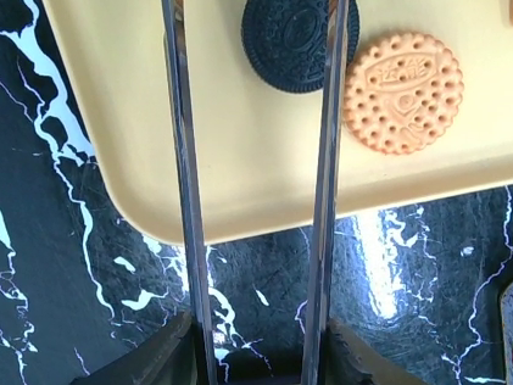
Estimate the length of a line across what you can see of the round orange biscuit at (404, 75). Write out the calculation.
Real span ≈ 4.6 cm
Edge pixels: (399, 154), (408, 32)
Apparent span = √((408 − 399)² + (154 − 32)²) = 122 px
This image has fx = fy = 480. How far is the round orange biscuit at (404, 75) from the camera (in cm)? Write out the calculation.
Depth = focal length × real span ÷ apparent span = 480 × 4.6 ÷ 122 = 18.1 cm
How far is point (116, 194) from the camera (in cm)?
20.4
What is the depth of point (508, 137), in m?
0.204
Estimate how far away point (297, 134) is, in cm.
20.5
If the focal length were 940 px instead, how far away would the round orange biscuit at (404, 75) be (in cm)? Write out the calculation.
Depth = focal length × real span ÷ apparent span = 940 × 4.6 ÷ 122 = 35.4 cm
